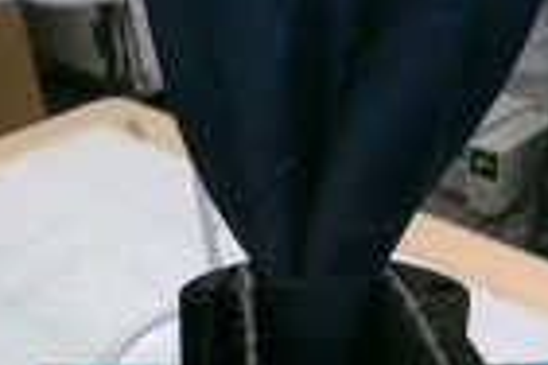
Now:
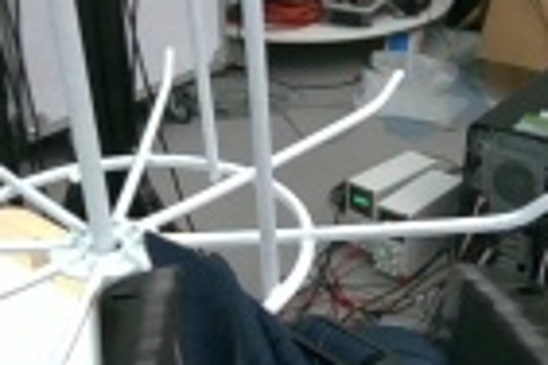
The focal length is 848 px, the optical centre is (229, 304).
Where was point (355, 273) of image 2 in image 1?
[447, 213]
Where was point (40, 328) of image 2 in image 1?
[133, 171]
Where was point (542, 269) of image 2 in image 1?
out of view
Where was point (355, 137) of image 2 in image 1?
hidden
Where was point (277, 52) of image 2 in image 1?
hidden
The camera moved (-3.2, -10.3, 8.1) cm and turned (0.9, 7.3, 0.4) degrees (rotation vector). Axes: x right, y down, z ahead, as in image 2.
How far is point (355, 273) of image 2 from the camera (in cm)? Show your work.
Same point in image 1: (447, 213)
Lens distortion: small
Without the rotation = (447, 213) rotated by (-0.9, -7.3, -0.4) degrees = (334, 227)
Shift in y = 227 - 273 = -46 px
Pixels from centre = 227 - 304 = -77 px
Depth = (focal length * move down - pixels from centre * move ahead) / shift = (848 * (-10.3) - (-77) * 8.1) / (-46) = (-8734.4 - (-623.7)) / (-46) = -8110.7 / (-46) = 176.3 cm
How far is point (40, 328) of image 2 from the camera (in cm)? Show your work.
Same point in image 1: (133, 171)
Lens distortion: small
Without the rotation = (133, 171) rotated by (-0.9, -7.3, -0.4) degrees = (21, 183)
Shift in y = 183 - 328 = -145 px
Pixels from centre = 183 - 304 = -121 px
Depth = (focal length * move down - pixels from centre * move ahead) / shift = (848 * (-10.3) - (-121) * 8.1) / (-145) = (-8734.4 - (-980.1)) / (-145) = -7754.3 / (-145) = 53.5 cm
